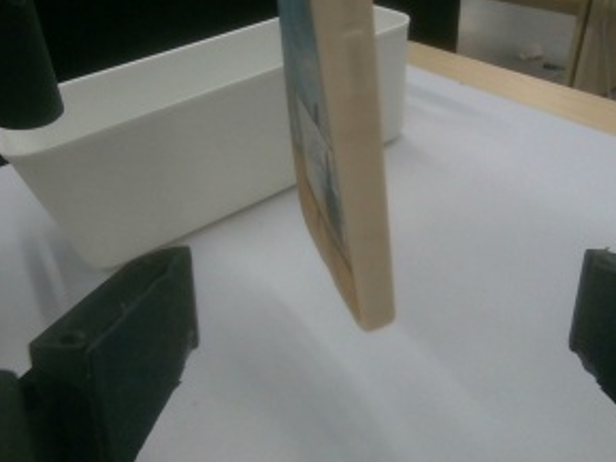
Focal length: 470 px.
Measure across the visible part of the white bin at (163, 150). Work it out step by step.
Physical size ≈ 12.9 cm
Edges: (130, 63), (186, 233)
Apparent size = √((186 − 130)² + (233 − 63)²) = 179 px
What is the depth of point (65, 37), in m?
0.680
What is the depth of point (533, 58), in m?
2.056
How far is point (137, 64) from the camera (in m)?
0.326
